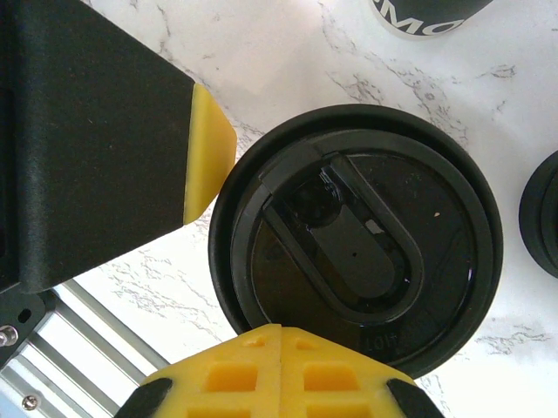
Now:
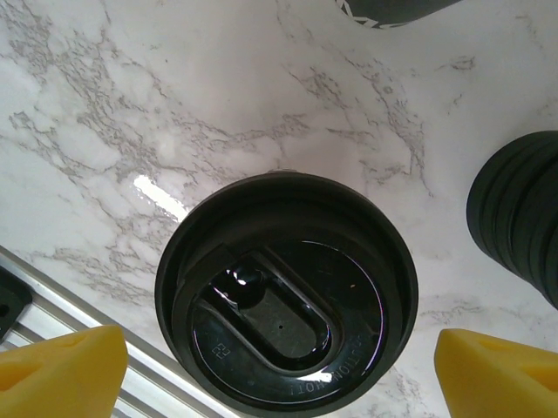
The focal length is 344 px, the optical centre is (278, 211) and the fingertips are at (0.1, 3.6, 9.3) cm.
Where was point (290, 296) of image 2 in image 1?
[367, 219]
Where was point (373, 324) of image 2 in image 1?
[459, 264]
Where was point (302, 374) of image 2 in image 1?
[373, 319]
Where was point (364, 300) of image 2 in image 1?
[449, 234]
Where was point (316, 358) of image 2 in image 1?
[391, 300]
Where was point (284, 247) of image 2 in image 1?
[365, 163]
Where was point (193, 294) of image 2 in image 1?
[268, 195]
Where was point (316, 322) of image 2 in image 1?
[395, 254]
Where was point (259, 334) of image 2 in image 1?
[328, 262]
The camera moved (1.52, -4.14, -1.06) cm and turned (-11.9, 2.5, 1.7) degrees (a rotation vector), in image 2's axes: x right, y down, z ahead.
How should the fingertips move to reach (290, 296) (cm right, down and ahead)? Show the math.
Match in image 1: (367, 219)
Lens distortion: small
Corrected for the turn = (367, 219) rotated by (11.9, -2.5, -1.7) degrees = (352, 145)
Shift in y = 145 - 296 = -151 px
Pixels from centre = 145 - 211 = -66 px
Depth = (focal length * move down - pixels from centre * move ahead) / shift = (344 * (-4.14) - (-66) * (-1.06)) / (-151) = (-1424.16 - 69.96) / (-151) = -1494.12 / (-151) = 9.9 cm
Right of the camera = (x - centre x) * depth / focal length = (290 - 278) * 9.9 / 344 = 0.3 cm
Down from the camera = (y - centre y) * depth / focal length = (296 - 211) * 9.9 / 344 = 2.4 cm
Offset = (right, down, depth) - fingertips = (0.3, 2.4, 9.9) - (0.1, 3.6, 9.3) = (0.2, -1.2, 0.6) cm
Between the fingers? maybe
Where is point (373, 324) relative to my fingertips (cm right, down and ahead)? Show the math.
Match in image 1: (459, 264)
Lens distortion: small
Corrected for the turn = (459, 264) rotated by (11.9, -2.5, -1.7) degrees = (439, 187)
Shift in y = 187 - 324 = -137 px
Pixels from centre = 187 - 211 = -24 px
Depth = (focal length * move down - pixels from centre * move ahead) / shift = (344 * (-4.14) - (-24) * (-1.06)) / (-137) = (-1424.16 - 25.44) / (-137) = -1449.6 / (-137) = 10.6 cm
Right of the camera = (x - centre x) * depth / focal length = (373 - 278) * 10.6 / 344 = 2.9 cm
Down from the camera = (y - centre y) * depth / focal length = (324 - 211) * 10.6 / 344 = 3.5 cm
Offset = (right, down, depth) - fingertips = (2.9, 3.5, 10.6) - (0.1, 3.6, 9.3) = (2.8, -0.1, 1.3) cm
Between the fingers? maybe
